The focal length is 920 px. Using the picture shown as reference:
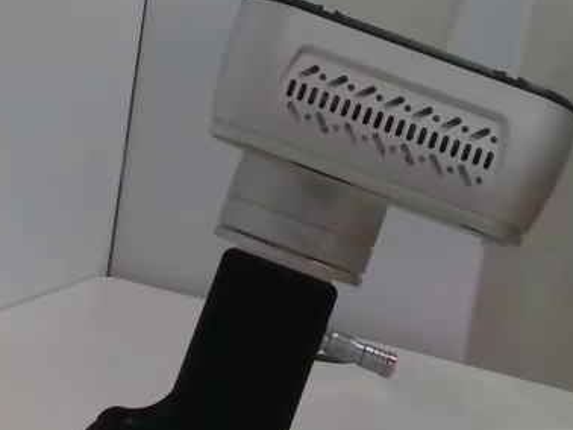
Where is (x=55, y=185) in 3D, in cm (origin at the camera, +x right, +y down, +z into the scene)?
(-21.9, -2.8, 87.2)

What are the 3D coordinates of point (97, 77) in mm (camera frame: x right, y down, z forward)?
(-188, -137, 910)

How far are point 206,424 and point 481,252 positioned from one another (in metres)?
0.640

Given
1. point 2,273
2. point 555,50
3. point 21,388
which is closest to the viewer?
point 21,388

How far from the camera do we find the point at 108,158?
0.969 m

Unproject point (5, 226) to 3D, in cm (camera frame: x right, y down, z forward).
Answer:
(-24.5, 1.0, 80.4)

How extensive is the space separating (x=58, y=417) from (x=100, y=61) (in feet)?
1.298

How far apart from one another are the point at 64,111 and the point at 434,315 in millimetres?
424

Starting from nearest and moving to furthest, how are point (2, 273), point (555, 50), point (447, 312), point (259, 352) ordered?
point (259, 352) < point (2, 273) < point (447, 312) < point (555, 50)

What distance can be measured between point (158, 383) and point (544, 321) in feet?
3.867

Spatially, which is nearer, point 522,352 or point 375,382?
point 375,382

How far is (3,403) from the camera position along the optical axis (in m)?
0.652

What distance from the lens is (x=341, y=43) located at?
1.063 ft

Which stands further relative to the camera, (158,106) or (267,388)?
(158,106)

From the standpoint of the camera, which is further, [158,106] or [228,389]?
[158,106]

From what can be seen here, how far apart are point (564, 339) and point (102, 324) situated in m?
1.168

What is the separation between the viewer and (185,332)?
87.0 centimetres

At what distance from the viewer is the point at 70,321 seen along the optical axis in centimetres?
84.3

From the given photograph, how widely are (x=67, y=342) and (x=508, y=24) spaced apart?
20.66 inches

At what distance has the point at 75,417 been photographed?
2.130ft

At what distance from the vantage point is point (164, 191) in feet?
3.294

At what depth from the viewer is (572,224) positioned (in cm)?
174.3

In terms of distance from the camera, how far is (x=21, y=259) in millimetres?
845
